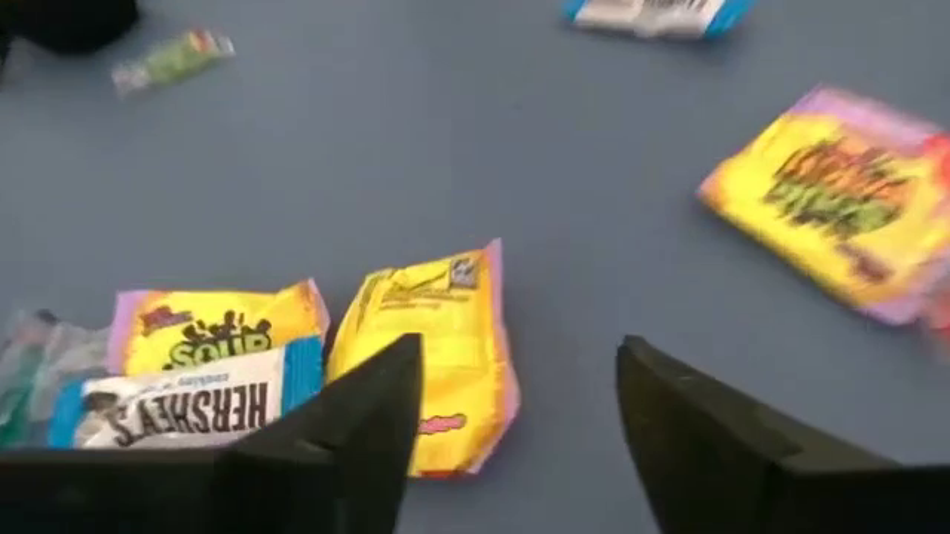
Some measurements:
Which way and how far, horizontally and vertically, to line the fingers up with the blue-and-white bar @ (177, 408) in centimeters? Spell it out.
Eleven centimetres to the left / four centimetres down
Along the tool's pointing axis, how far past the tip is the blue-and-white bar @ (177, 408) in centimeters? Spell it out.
Three centimetres
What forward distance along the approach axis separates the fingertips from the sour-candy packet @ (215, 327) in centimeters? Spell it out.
Six centimetres
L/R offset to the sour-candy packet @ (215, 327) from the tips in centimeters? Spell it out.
Eleven centimetres to the left
